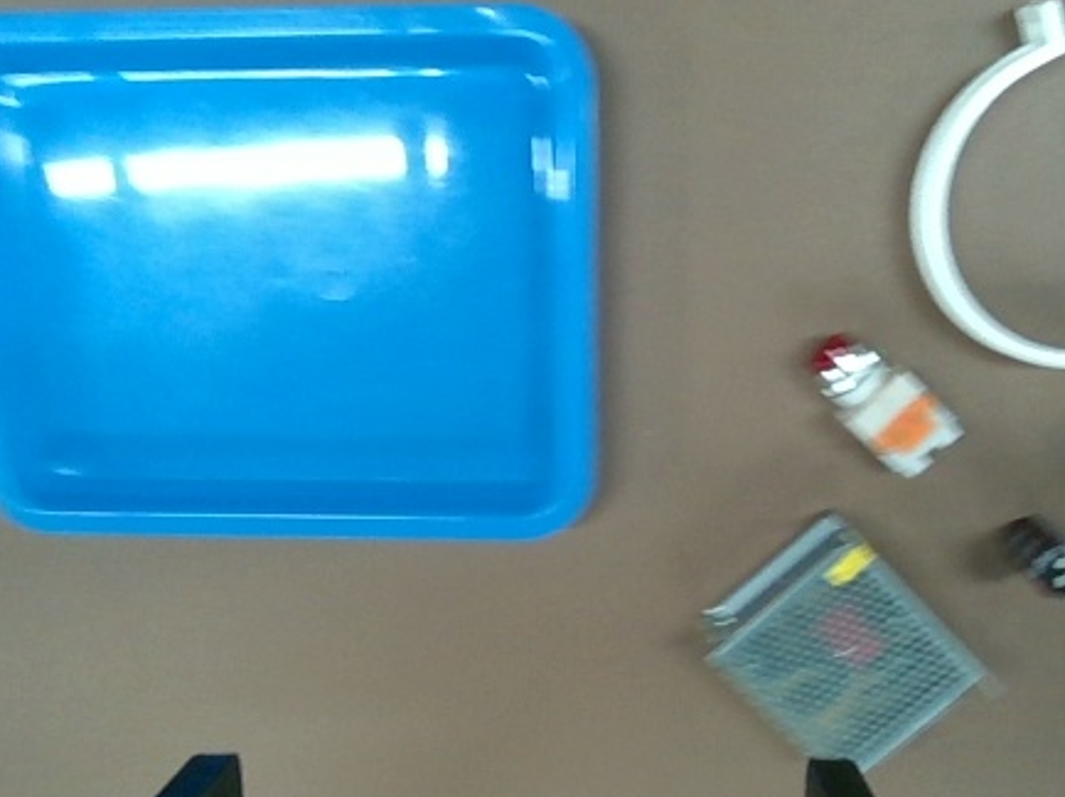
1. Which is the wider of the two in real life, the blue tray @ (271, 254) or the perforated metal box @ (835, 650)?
the blue tray
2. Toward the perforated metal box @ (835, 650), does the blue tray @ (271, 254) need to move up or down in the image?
down
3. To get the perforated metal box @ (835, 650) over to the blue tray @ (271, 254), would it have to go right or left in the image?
left
